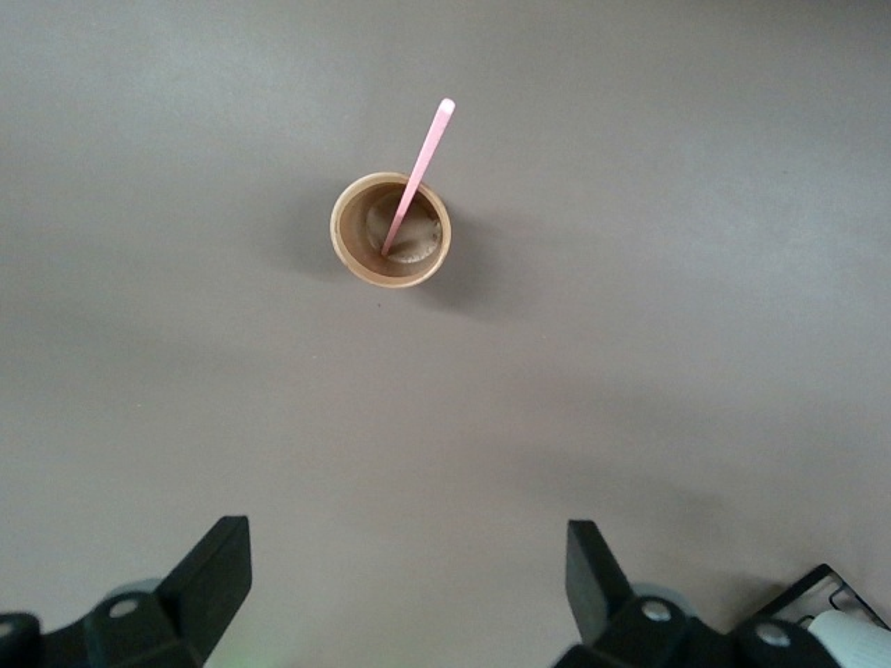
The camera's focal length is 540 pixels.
Q: Based on the wrist camera image, which vertical direction must the end effector shift to point directly at the chopstick at (x=419, y=170)?
Up.
